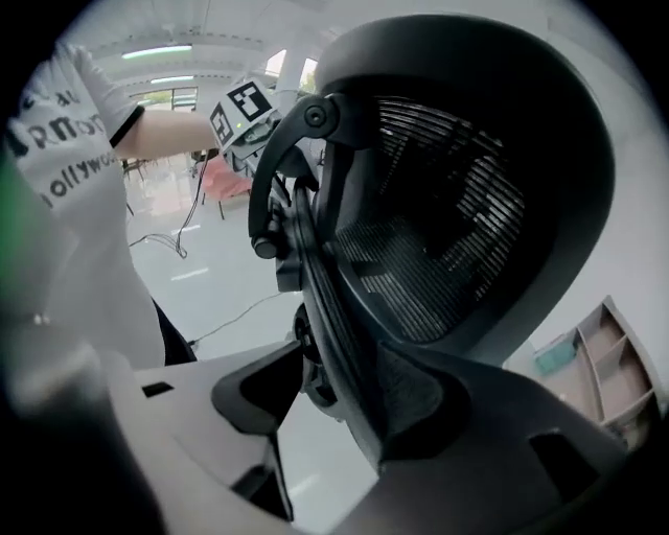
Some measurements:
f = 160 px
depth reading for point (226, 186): 5.0 feet
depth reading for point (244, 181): 5.4 feet
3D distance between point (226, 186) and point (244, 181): 0.7 feet
